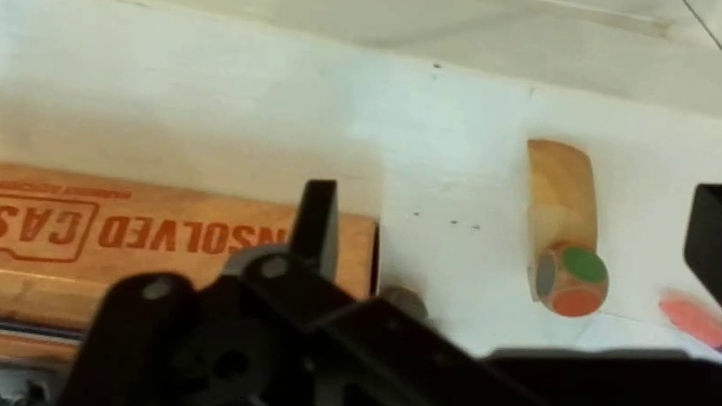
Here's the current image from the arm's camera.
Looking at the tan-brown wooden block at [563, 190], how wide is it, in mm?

24 mm

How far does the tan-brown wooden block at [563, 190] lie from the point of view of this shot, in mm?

233 mm

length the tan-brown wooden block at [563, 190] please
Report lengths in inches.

2.4 in

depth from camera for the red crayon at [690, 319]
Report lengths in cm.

29.0 cm

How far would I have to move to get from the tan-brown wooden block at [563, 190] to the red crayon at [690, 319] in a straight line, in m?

0.111 m

